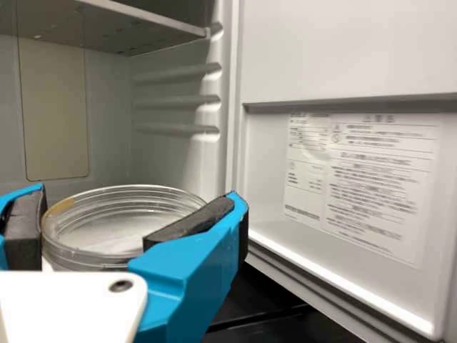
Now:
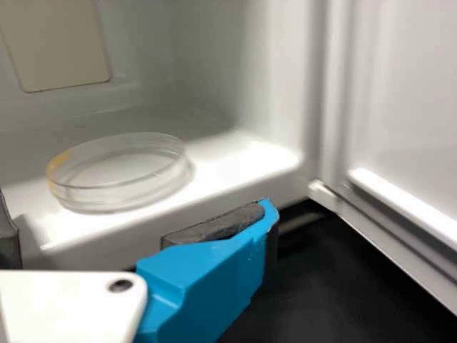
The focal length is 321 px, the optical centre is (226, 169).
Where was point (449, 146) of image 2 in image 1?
[279, 217]
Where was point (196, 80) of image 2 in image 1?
[152, 180]
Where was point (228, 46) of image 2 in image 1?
[179, 163]
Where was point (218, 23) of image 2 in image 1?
[174, 151]
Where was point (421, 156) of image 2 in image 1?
[271, 222]
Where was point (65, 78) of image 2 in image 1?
[58, 172]
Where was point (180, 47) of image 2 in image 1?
[142, 158]
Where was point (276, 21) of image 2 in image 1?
[210, 157]
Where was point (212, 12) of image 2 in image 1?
[170, 144]
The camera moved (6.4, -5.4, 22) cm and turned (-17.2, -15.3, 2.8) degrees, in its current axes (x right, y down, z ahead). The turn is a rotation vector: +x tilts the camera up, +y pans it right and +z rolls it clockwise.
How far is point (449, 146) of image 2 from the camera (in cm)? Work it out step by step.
Same point in image 1: (279, 217)
Lens distortion: small
Without the rotation = (279, 217) rotated by (17.2, 15.3, -2.8) degrees = (374, 114)
Shift in x = 374 - 449 = -75 px
Pixels from centre = 374 - 226 = 148 px
Depth = (focal length * move right - pixels from centre * move ahead) / shift = (321 * 6.4 - 148 * 22) / (-75) = (2054.4 - 3256) / (-75) = -1201.6 / (-75) = 16.0 cm
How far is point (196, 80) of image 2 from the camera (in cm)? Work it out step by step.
Same point in image 1: (152, 180)
Lens distortion: small
Without the rotation = (152, 180) rotated by (17.2, 15.3, -2.8) degrees = (237, 84)
Shift in x = 237 - 196 = 41 px
Pixels from centre = 237 - 226 = 11 px
Depth = (focal length * move right - pixels from centre * move ahead) / shift = (321 * 6.4 - 11 * 22) / 41 = (2054.4 - 242) / 41 = 1812.4 / 41 = 44.2 cm
